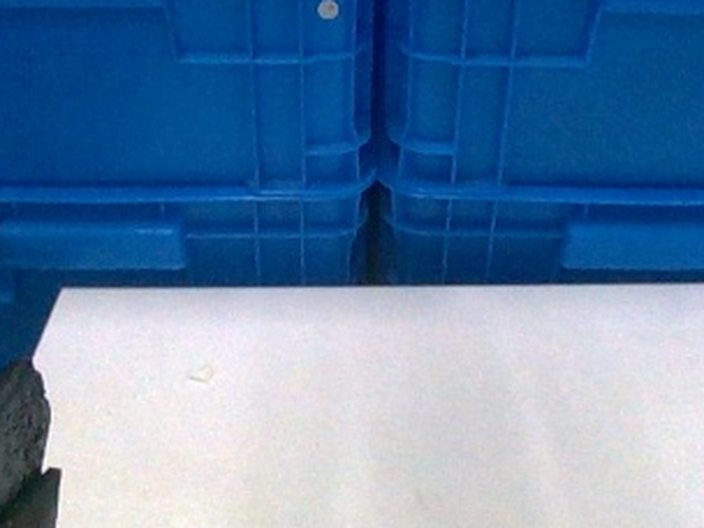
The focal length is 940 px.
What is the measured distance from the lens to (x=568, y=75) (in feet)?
1.571

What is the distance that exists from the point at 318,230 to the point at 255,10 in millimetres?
133

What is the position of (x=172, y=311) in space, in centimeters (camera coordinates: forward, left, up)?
(51.2, 9.7, -2.5)

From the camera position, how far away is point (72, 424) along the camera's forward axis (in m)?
0.445

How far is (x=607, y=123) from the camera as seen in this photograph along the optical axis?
496 mm

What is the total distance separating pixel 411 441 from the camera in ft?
1.439

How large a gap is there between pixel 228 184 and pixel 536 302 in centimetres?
18.2

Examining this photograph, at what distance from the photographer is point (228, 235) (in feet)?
1.726

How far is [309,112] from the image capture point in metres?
0.488

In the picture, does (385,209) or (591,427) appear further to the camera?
(385,209)

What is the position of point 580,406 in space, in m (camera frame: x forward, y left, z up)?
(0.456, -0.110, -0.068)

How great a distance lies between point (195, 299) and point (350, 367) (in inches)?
3.99

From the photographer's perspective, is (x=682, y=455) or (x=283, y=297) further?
(x=283, y=297)

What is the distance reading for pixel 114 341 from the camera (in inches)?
19.37

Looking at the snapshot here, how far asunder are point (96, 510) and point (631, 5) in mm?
335

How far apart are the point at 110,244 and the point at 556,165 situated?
0.818ft

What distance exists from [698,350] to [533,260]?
10.5 cm

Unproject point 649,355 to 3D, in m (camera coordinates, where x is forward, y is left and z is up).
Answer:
(0.486, -0.153, -0.047)

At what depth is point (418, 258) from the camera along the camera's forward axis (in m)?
0.550

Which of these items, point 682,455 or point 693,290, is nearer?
point 682,455

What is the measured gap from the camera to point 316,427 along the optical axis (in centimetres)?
44.5
